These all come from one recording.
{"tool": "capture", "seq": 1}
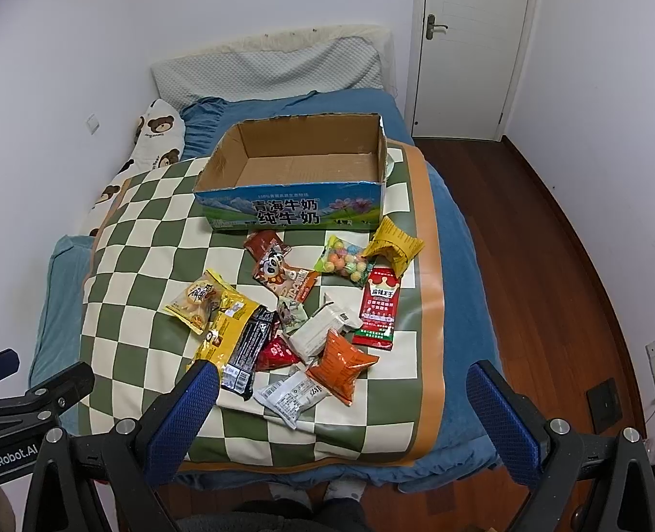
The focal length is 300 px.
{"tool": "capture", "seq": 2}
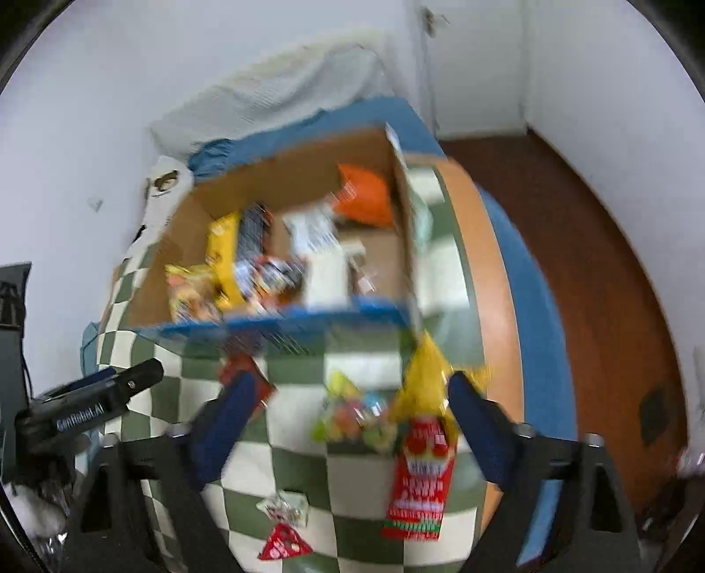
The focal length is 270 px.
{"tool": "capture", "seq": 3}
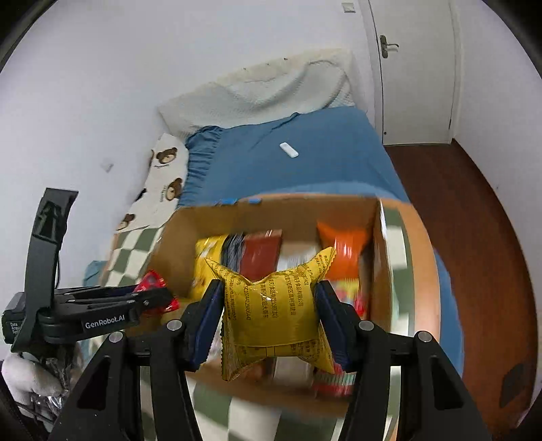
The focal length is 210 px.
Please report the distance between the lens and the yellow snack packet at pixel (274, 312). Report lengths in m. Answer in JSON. {"value_m": 0.11}
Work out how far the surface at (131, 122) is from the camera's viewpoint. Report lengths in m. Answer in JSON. {"value_m": 1.12}
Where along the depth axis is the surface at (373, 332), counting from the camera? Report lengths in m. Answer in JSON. {"value_m": 0.07}
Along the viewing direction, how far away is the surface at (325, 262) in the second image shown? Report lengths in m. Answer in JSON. {"value_m": 0.28}
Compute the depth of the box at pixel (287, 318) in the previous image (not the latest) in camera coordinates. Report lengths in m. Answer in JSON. {"value_m": 0.18}
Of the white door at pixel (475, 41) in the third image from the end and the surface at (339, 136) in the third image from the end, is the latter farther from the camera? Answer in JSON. {"value": false}
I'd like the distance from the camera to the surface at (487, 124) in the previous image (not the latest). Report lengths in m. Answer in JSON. {"value_m": 1.64}
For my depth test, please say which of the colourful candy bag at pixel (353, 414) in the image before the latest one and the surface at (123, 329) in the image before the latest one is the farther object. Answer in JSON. {"value": "surface at (123, 329) in the image before the latest one"}
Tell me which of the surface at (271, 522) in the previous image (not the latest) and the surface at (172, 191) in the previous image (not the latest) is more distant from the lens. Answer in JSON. {"value": "surface at (172, 191) in the previous image (not the latest)"}
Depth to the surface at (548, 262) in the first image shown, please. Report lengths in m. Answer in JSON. {"value_m": 1.54}
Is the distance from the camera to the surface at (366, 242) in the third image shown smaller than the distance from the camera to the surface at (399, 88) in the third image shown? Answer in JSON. {"value": true}
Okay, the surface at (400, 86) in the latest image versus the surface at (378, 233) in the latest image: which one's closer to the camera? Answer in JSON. {"value": "surface at (378, 233) in the latest image"}
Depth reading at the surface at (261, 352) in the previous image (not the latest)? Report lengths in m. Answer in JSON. {"value_m": 0.28}
